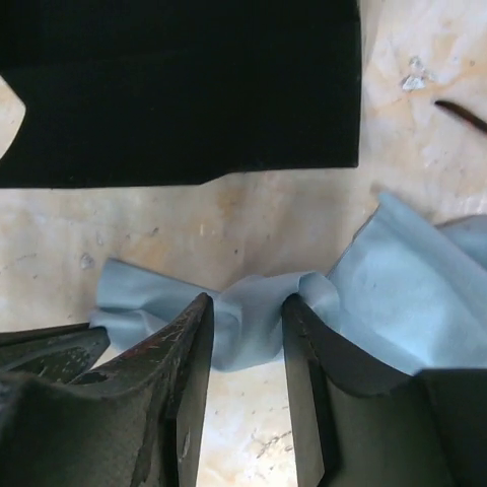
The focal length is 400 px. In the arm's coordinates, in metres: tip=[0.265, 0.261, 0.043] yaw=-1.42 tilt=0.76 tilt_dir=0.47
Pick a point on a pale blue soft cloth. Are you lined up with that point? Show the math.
Pale blue soft cloth: pixel (475, 291)
Where the gripper would land if it went straight down: (251, 299)
Error right in the image ~ 0.078 m
Error up in the image ~ 0.007 m
Image right, in the arm's axes = (cos(yaw), sin(yaw)) = (cos(-1.42), sin(-1.42)) = (0.150, -0.989)
Image up, in the arm's axes = (-sin(yaw), cos(yaw)) = (0.989, 0.150)
Move = error right * image right + error up * image up = 0.078 * (0.150, -0.989) + 0.007 * (0.989, 0.150) = (0.019, -0.076) m
Goal = tip + move = (0.265, 0.261) + (0.019, -0.076) = (0.284, 0.185) m
Distance to move = sqrt(0.019**2 + (-0.076)**2) = 0.078 m
Lined up (within 0.02 m)? 0.078 >= 0.02, so no
